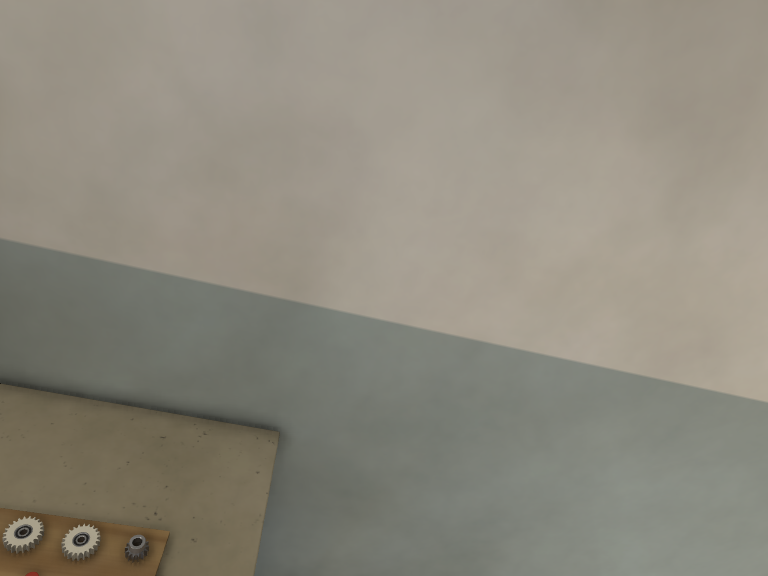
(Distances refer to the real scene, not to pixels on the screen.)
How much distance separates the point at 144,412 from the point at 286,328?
32.3cm

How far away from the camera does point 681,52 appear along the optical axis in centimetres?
67.4

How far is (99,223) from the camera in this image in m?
0.789

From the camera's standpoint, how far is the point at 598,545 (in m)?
1.274

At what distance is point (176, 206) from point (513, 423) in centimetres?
71.1

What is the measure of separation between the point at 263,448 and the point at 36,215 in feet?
1.732

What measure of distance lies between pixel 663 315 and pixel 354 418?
0.569 m

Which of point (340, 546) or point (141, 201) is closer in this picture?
point (141, 201)

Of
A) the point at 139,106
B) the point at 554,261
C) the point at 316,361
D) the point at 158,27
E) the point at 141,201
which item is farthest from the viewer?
the point at 316,361

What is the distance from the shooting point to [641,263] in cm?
84.4

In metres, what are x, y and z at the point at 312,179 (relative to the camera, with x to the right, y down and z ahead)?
(-0.100, -0.151, 0.758)

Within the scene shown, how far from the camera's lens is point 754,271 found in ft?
2.809

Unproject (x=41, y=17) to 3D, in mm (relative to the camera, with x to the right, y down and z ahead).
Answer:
(-403, -318, 640)

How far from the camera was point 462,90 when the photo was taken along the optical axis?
0.695 m

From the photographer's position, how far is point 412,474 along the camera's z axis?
1.118m

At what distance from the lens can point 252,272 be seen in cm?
84.0

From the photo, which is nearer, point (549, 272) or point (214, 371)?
point (549, 272)

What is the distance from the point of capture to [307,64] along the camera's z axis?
0.674 metres

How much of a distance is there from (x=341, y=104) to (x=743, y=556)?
1416 millimetres

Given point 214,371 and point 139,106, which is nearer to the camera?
point 139,106

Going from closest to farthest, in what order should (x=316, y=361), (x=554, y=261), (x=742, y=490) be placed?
(x=554, y=261)
(x=316, y=361)
(x=742, y=490)

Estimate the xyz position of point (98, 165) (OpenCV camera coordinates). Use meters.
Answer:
(-0.389, -0.167, 0.741)

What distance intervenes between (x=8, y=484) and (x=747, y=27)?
1.183m
